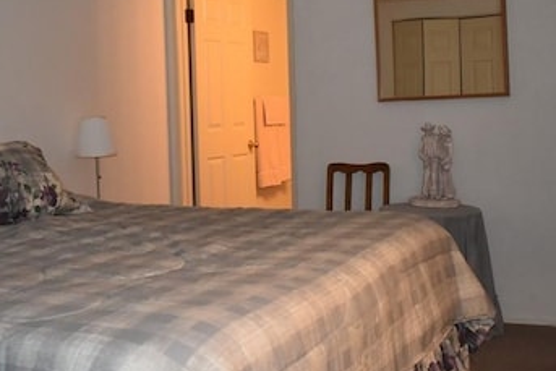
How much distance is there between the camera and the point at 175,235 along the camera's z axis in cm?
259

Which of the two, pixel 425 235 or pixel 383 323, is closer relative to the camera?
pixel 383 323

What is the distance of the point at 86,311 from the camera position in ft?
5.23

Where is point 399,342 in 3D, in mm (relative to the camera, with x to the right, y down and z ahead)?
(341, 444, 2262)

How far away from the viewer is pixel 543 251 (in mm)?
4155

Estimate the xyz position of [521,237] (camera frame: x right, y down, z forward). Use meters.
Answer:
(1.26, 0.27, 4.19)

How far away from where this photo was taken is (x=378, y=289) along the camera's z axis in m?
2.16

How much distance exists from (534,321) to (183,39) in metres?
2.65

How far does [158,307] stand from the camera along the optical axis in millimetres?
1609

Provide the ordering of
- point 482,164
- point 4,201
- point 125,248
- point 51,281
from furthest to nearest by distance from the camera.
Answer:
point 482,164
point 4,201
point 125,248
point 51,281

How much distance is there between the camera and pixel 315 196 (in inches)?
184

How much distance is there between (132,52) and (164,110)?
0.50 metres

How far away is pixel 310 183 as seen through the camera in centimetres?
466

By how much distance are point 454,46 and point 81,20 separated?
2022 millimetres

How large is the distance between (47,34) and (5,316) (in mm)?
2626

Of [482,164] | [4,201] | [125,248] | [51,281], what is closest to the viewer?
[51,281]

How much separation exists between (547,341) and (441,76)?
1.44m

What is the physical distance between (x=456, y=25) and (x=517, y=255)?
4.13ft

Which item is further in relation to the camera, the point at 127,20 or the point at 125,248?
the point at 127,20

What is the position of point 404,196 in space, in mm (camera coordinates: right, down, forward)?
(699, 61, 4419)

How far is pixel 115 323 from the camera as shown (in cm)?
150

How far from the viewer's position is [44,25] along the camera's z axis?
12.7 ft

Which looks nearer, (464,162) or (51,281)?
(51,281)
